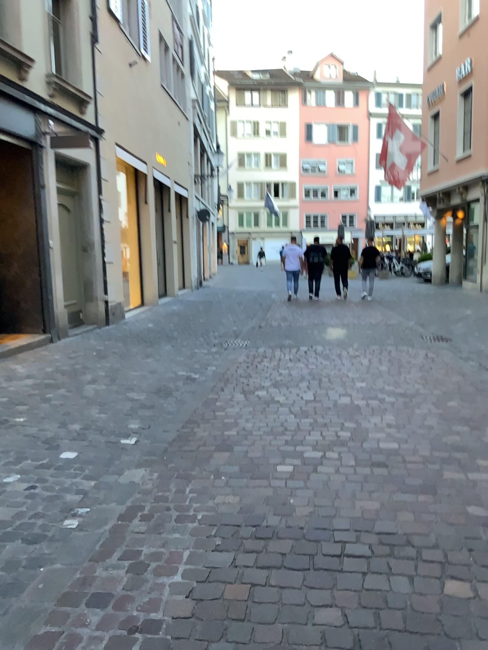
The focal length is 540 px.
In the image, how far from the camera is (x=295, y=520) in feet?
8.32

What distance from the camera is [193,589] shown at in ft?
6.70

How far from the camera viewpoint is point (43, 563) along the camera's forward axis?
228cm

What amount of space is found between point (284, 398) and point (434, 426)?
133cm

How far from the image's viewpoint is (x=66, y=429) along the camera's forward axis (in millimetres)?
4000

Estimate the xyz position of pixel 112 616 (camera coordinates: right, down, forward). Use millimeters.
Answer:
(-460, 1050, 1910)

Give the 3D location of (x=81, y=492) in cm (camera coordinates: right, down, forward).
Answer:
(-88, 95, 296)

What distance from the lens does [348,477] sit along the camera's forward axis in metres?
3.01

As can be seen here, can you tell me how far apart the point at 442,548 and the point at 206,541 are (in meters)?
1.00

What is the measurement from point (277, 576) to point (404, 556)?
54 cm

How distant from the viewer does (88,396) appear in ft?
16.0

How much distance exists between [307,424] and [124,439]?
1.32 metres

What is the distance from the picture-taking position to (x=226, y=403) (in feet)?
15.3

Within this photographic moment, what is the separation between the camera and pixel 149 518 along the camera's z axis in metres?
2.64

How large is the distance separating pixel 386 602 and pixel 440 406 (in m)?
2.65

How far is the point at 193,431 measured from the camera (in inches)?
156

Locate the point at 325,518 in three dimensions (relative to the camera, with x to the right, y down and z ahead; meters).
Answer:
(0.39, 0.94, 2.55)
